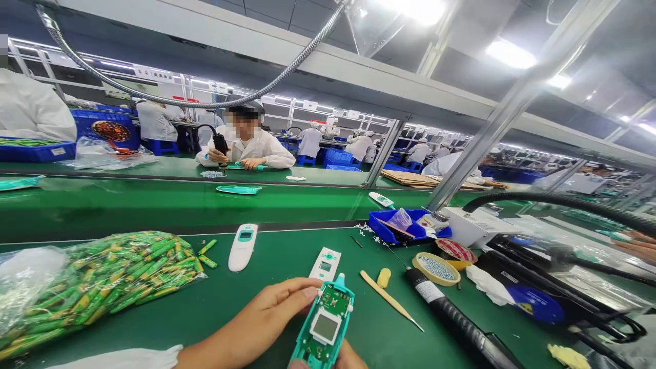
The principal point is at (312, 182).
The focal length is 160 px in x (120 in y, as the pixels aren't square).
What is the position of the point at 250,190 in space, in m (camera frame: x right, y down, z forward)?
(-0.224, 0.037, 0.575)

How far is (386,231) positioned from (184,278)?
42.3 centimetres

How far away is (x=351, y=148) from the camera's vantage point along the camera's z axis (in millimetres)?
3710

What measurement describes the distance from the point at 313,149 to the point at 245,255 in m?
3.274

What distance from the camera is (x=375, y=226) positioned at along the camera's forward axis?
46.6 cm

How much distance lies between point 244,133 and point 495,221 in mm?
1082

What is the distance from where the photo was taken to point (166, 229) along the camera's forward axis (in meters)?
0.769

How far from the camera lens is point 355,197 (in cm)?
86.8

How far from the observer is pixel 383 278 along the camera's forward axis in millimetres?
308

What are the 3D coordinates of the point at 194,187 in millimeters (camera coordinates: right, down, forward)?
(-602, 35, 811)

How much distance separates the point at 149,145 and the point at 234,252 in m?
3.748

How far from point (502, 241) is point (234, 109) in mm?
1094

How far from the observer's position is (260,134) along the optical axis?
3.032 ft

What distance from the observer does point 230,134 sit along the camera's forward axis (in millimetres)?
878

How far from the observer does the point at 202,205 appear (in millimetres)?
764

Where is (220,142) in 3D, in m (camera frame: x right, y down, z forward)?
(-0.341, -0.200, 0.593)

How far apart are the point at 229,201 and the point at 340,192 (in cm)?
54.7

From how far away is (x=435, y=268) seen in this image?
0.363 m
